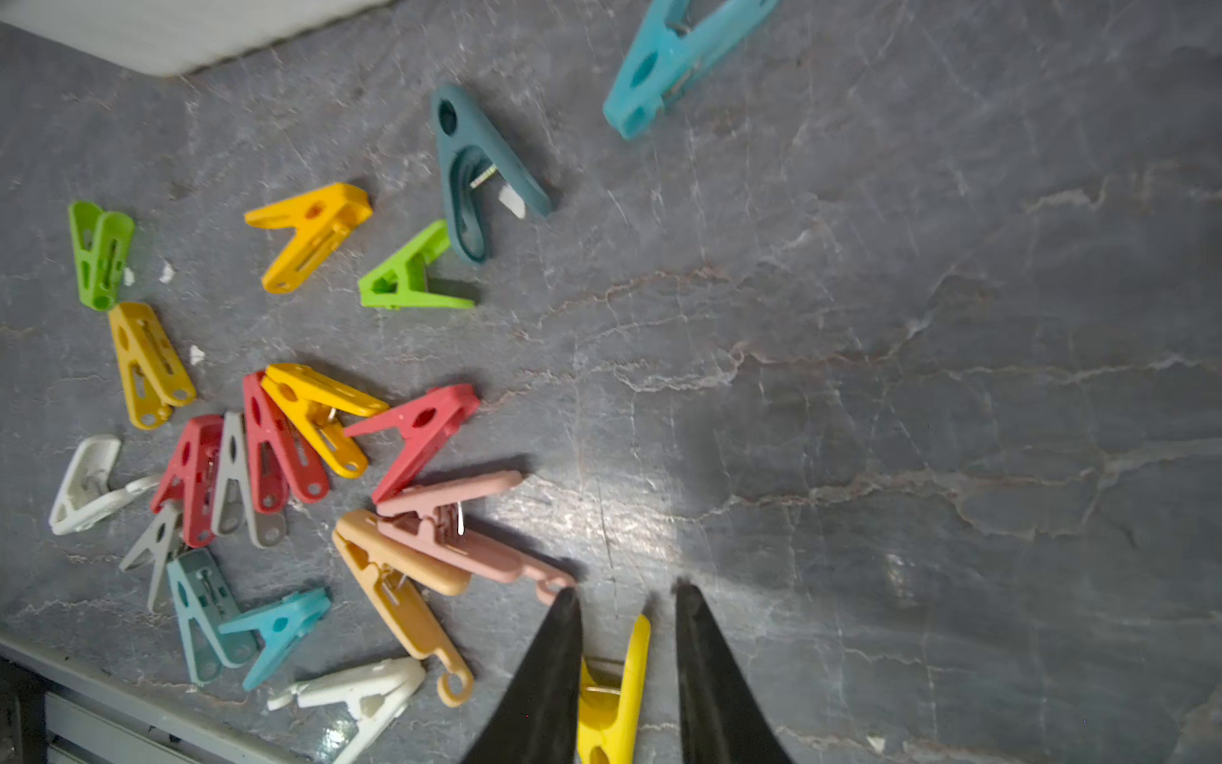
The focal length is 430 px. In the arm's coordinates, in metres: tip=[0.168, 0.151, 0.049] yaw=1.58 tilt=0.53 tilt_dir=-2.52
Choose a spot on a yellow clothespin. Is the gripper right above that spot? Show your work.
Yellow clothespin: pixel (623, 695)
Going straight down, the gripper lands at: (667, 533)
Offset right in the picture ≈ -0.011 m
Offset up in the picture ≈ -0.045 m
Picture right, in the arm's axes = (cos(yaw), sin(yaw)) = (cos(1.58), sin(1.58)) = (-0.009, 1.000)
Picture up, in the arm's axes = (-sin(yaw), cos(yaw)) = (-1.000, -0.009)
Move = offset right × picture right + offset up × picture up = -0.011 × (-0.009, 1.000) + (-0.045) × (-1.000, -0.009) = (0.045, -0.011) m
New position = tip + move = (0.168, 0.151) + (0.045, -0.011) = (0.213, 0.140) m
Distance to move = √(0.045² + (-0.011)²) = 0.046 m
Lined up (within 0.02 m)? 0.046 ≥ 0.02, so no
